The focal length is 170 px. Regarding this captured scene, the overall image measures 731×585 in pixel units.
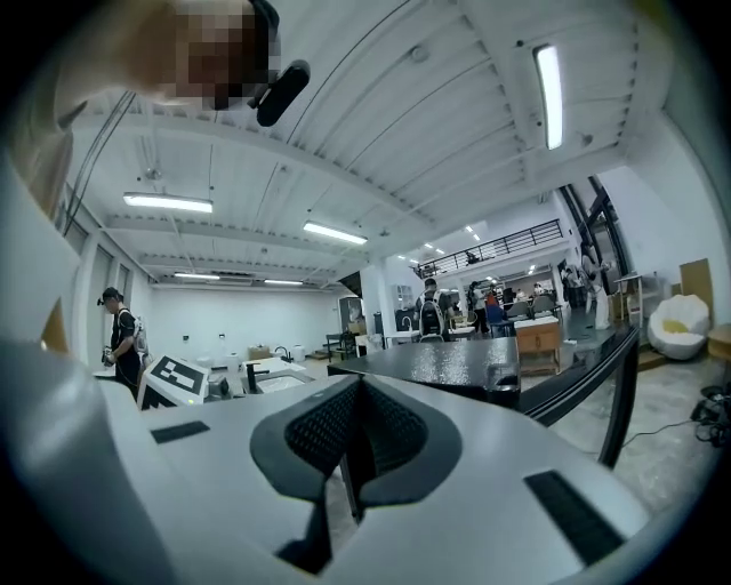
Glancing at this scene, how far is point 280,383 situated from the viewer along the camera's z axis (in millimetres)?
1103

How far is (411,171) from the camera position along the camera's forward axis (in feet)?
6.382

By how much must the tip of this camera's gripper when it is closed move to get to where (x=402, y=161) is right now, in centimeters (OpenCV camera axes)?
(46.9, -156.5, 167.2)

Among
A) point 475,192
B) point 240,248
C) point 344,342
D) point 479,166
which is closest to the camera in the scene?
point 479,166

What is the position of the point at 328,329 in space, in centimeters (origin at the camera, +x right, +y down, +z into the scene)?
(-119.9, 141.6, 560.1)

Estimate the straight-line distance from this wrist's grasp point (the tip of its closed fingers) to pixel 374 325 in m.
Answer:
4.330

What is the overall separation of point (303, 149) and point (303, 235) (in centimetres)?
188.9

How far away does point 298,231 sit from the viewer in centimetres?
303.3

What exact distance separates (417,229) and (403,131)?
2.147 metres

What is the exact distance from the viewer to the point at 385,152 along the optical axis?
1.635 metres

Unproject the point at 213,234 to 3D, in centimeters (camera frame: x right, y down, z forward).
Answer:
(-257.2, -89.5, 230.8)

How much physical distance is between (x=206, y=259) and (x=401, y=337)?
195.88 inches

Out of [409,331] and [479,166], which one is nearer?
[479,166]

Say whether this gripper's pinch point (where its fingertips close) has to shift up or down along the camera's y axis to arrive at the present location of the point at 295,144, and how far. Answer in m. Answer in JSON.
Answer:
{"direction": "up", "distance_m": 1.506}

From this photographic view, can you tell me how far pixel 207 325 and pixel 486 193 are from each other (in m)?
7.382

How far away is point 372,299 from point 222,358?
481.7 cm

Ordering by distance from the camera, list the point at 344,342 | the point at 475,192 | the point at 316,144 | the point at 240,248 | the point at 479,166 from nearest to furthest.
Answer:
1. the point at 316,144
2. the point at 479,166
3. the point at 475,192
4. the point at 240,248
5. the point at 344,342

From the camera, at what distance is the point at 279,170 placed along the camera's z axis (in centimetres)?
166.9

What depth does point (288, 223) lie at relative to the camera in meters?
2.745

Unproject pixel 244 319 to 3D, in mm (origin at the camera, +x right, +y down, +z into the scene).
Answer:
(-3628, 976, 4596)

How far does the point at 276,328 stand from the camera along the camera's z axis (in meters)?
4.973

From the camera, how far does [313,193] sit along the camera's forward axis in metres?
2.157

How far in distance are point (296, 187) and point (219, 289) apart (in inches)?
171.62

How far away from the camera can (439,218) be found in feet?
10.160

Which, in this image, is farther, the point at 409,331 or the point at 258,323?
the point at 258,323

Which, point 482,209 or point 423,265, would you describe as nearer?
point 482,209

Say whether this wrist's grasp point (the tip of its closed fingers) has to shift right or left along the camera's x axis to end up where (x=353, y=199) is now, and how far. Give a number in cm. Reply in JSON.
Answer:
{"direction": "left", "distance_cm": 15.1}
